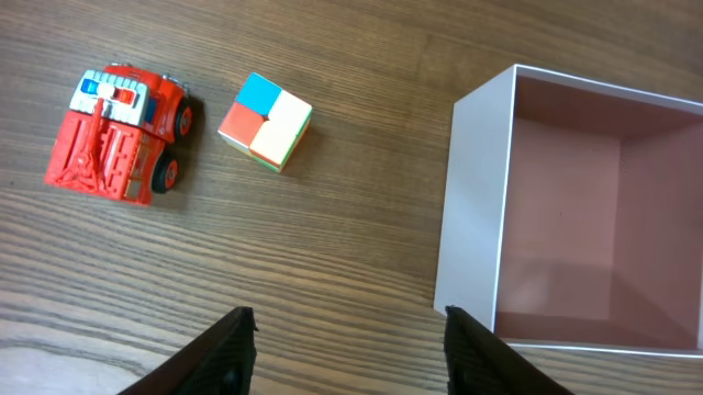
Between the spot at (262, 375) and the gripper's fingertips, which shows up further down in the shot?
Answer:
the spot at (262, 375)
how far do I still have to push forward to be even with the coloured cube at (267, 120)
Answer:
17.8 centimeters
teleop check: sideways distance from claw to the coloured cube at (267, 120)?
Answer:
left: 5.9 centimeters
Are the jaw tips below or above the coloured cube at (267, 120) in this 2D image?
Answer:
below
